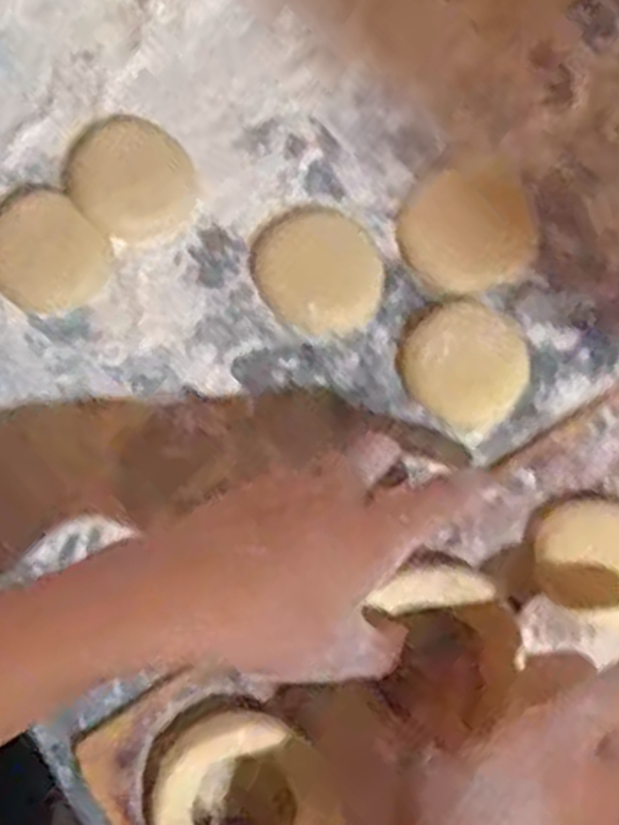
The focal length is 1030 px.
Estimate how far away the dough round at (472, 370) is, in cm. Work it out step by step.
Edge pixels: (414, 321), (514, 409)
Physical size: about 6.3 cm
Size in pixels = sqrt((514 - 414)^2 + (409 - 321)^2) = 133 px
Depth = focal length * physical size / size in pixels = 1030 * 6.3 / 133 = 48.8 cm
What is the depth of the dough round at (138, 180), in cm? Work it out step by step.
Edge pixels: (84, 130), (183, 228)
Physical size: about 6.8 cm
Size in pixels = sqrt((183 - 84)^2 + (228 - 130)^2) = 139 px
Depth = focal length * physical size / size in pixels = 1030 * 6.8 / 139 = 50.4 cm
